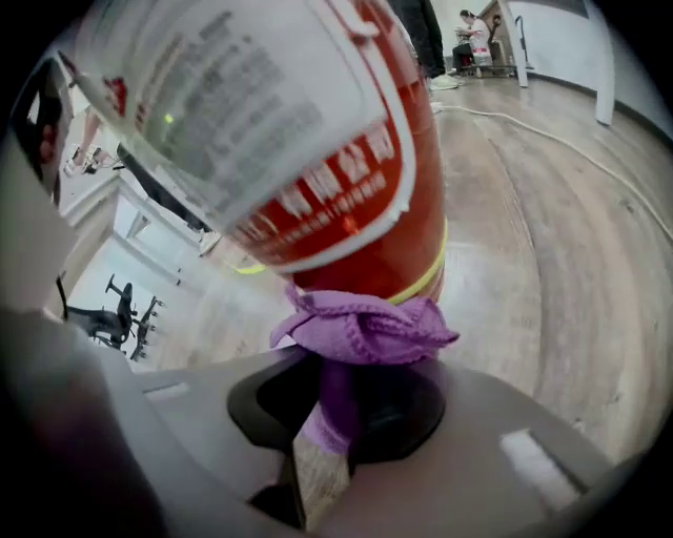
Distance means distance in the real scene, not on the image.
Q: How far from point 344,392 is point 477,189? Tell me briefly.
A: I'd say 245 mm.
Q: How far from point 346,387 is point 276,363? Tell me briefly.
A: I'd say 44 mm.
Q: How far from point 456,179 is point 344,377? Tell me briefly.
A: I'd say 255 mm.
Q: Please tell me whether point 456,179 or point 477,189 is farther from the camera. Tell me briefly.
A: That's point 456,179.
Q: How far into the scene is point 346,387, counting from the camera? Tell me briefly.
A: The camera is 81 mm from point 346,387.
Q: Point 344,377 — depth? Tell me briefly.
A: The depth is 82 mm.
